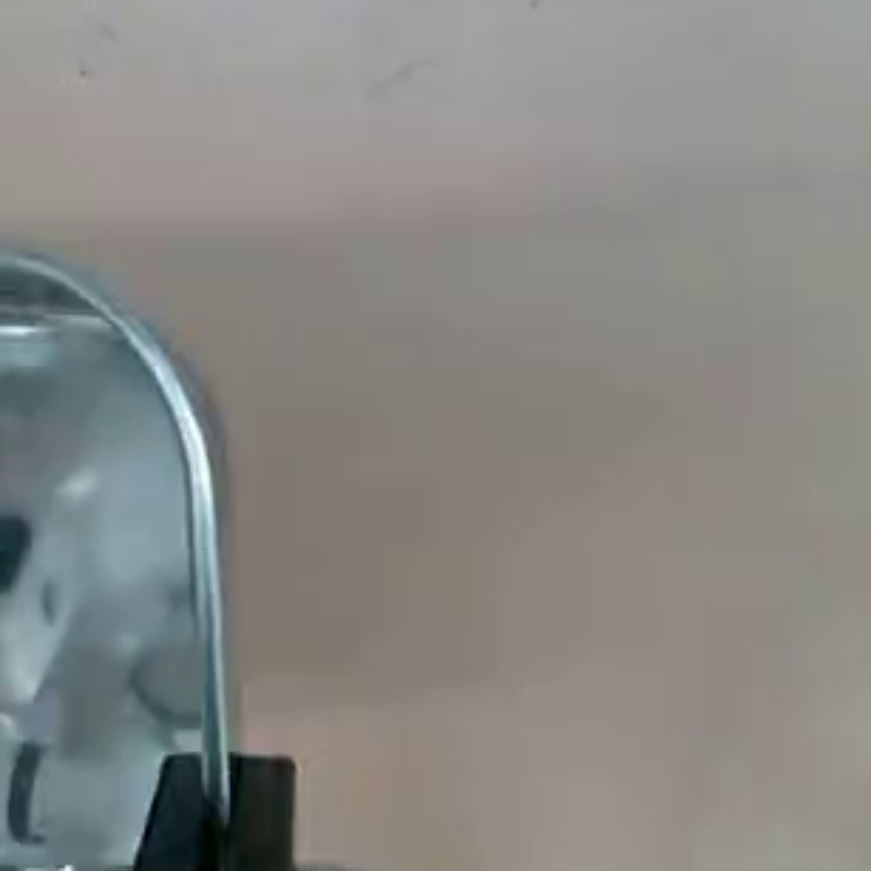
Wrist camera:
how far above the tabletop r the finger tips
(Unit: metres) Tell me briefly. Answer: I'd estimate 0.295 meters.
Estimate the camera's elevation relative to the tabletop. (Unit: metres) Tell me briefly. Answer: It's 0.421 meters up.
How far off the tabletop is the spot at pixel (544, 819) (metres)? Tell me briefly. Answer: Its height is 0.000 meters.
